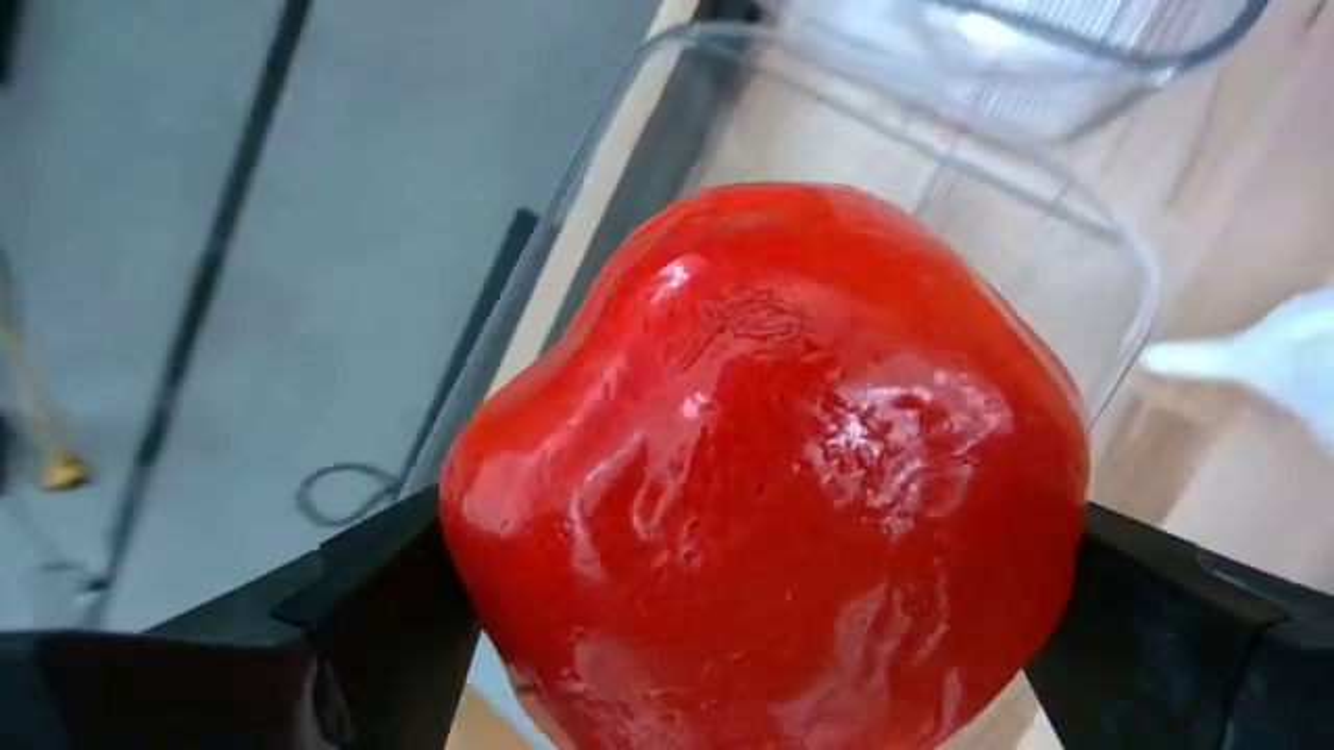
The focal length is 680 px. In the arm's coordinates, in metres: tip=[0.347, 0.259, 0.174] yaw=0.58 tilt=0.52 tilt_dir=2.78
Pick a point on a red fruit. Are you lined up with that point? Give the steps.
Red fruit: pixel (761, 490)
Going straight down, the gripper lands at: (736, 499)
Offset right in the picture ≈ 0.012 m
Offset up in the picture ≈ 0.005 m
Picture right, in the arm's axes = (cos(yaw), sin(yaw)) = (cos(0.58), sin(0.58)) = (0.836, 0.548)
Picture up, in the arm's axes = (-sin(yaw), cos(yaw)) = (-0.548, 0.836)
Move = offset right · picture right + offset up · picture up = 0.012 · (0.836, 0.548) + 0.005 · (-0.548, 0.836) = (0.007, 0.011) m
Target = tip + move = (0.347, 0.259) + (0.007, 0.011) = (0.354, 0.270) m
Length of the move = √(0.007² + 0.011²) = 0.013 m
Lined up (within 0.02 m)? 0.013 < 0.02, so yes
